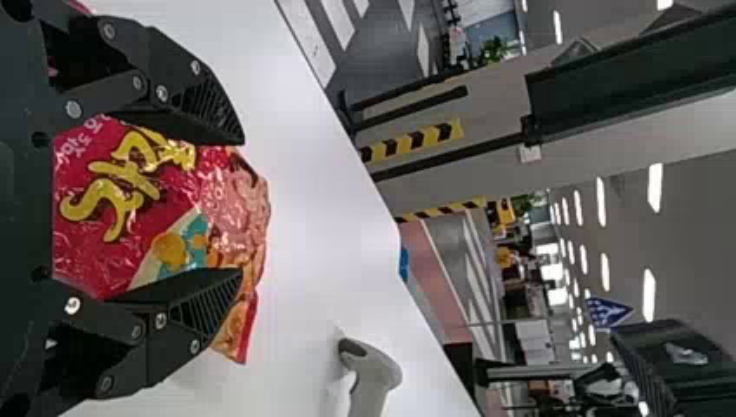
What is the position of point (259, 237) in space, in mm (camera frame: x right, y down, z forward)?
(-97, 27, 335)

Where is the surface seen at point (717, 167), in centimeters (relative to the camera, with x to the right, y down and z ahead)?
(309.9, -34.6, 330.9)

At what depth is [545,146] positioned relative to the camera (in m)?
2.432

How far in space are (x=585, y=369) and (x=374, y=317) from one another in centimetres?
344.4

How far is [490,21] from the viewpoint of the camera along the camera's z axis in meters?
12.598

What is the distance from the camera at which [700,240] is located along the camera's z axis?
394.1 centimetres

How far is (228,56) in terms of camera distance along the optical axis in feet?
1.446

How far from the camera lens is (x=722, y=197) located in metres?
3.352

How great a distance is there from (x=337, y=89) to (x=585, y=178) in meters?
1.841

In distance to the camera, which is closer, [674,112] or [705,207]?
[674,112]

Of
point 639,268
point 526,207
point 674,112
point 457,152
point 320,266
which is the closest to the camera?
point 320,266

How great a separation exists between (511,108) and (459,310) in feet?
10.858

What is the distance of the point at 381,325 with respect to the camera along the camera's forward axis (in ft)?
2.250

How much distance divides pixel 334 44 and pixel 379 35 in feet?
5.340

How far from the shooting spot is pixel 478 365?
140.82 inches

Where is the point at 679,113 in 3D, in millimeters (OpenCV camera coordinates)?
(1812, -541, 2170)

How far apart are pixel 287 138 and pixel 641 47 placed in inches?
60.95

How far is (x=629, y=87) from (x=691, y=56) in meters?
0.211

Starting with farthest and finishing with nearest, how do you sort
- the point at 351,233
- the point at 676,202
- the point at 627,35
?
the point at 676,202
the point at 627,35
the point at 351,233

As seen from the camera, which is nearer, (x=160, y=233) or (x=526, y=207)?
(x=160, y=233)

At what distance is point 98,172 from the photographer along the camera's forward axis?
22.5 cm

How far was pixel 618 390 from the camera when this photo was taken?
2939 millimetres
